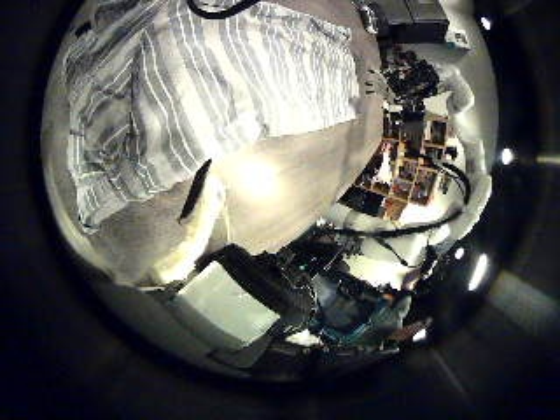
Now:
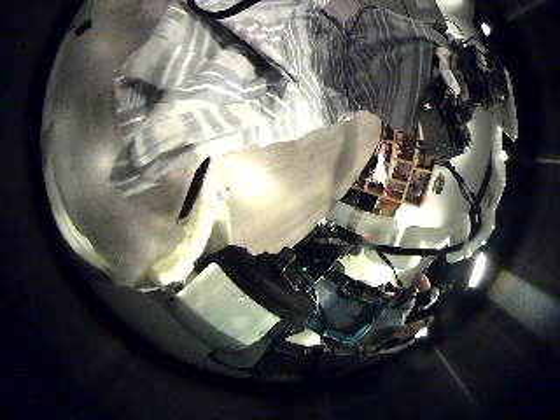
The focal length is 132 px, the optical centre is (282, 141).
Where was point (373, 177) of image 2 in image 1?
[378, 177]
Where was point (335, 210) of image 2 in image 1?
[332, 210]
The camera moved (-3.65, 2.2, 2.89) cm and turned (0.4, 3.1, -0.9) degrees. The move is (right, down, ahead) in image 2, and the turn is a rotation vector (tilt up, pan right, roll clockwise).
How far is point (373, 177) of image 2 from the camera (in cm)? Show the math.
Match in image 1: (378, 177)
Lens distortion: too large to triangulate
Depth ≈ 140.8 cm
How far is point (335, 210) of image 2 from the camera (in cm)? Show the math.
Match in image 1: (332, 210)
Lens distortion: too large to triangulate
Depth ≈ 47.3 cm
